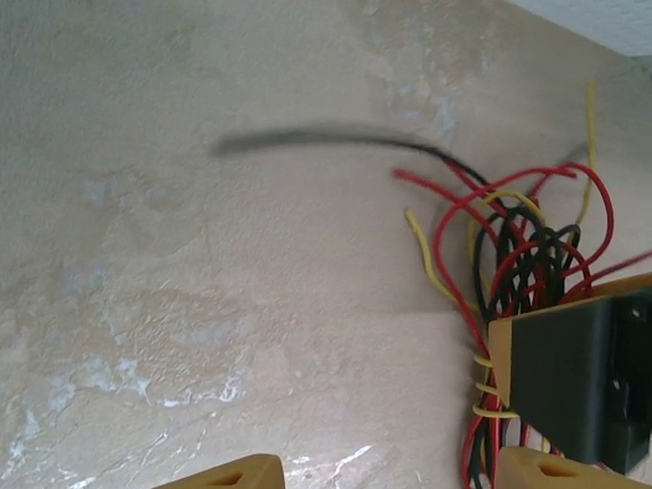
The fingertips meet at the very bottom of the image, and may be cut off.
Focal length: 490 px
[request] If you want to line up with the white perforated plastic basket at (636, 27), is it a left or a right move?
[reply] right
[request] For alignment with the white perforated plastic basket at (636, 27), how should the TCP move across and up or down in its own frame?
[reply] right 135 millimeters; up 88 millimeters
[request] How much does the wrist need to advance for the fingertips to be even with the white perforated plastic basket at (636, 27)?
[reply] 226 millimeters
